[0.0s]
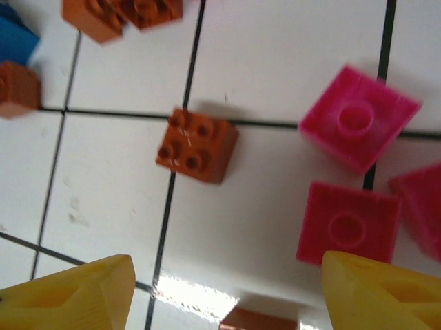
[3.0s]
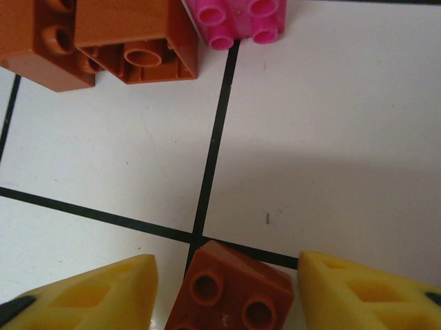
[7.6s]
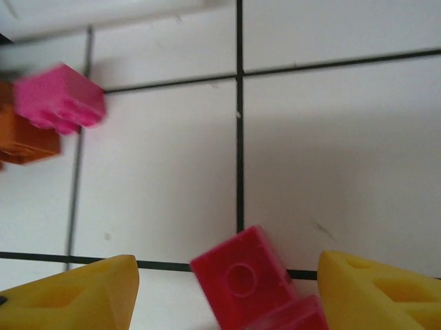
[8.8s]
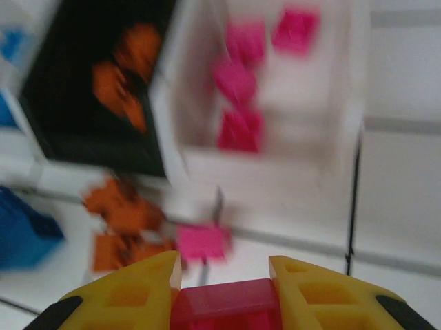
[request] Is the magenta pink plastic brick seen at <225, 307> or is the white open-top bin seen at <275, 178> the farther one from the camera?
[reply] That's the white open-top bin.
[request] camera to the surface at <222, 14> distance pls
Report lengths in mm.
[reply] 233 millimeters from the camera.
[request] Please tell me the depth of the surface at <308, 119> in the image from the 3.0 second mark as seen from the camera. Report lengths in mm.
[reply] The depth is 99 millimeters.
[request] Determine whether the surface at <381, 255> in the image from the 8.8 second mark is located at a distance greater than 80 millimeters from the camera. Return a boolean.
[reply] True
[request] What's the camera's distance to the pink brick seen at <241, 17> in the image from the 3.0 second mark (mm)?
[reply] Around 90 millimeters.
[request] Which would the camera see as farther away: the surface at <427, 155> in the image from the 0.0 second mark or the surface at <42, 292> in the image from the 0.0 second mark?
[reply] Farther: the surface at <427, 155> in the image from the 0.0 second mark
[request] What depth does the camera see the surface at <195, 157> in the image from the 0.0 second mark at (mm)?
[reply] Approximately 129 millimeters.
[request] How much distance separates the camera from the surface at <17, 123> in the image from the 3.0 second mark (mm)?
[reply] Estimated at 125 millimeters.
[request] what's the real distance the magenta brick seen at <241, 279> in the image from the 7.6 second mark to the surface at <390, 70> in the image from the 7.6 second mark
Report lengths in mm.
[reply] The distance is about 117 millimeters.
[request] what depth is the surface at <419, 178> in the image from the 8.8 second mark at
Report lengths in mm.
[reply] Roughly 189 millimeters from the viewpoint.
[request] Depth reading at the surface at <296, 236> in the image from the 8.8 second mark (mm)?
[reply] The camera is 198 millimeters from the surface at <296, 236> in the image from the 8.8 second mark.
